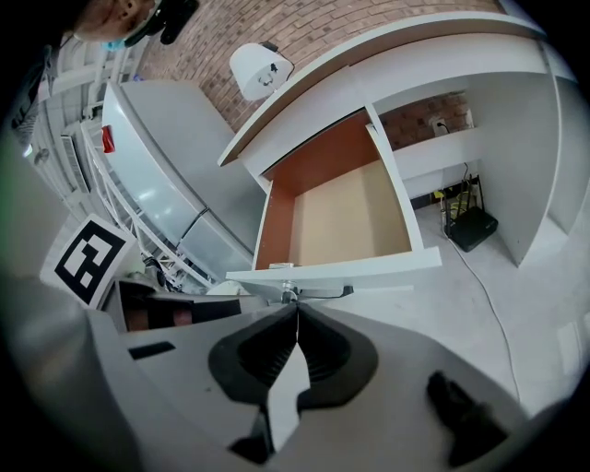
<question>camera to the drawer at (347, 218) distance pls
[mm] Leave out the unit.</question>
<answer>301</answer>
<question>Depth of pixel (388, 163) from the viewer? [mm] Leave out the unit.</question>
<answer>169</answer>
<question>Does pixel (300, 207) or pixel (207, 298) sit farther from the camera?</question>
<answer>pixel (300, 207)</answer>
<question>Could you estimate how far pixel (327, 237) is from the camera? [mm] Leave out the unit.</question>
<answer>318</answer>
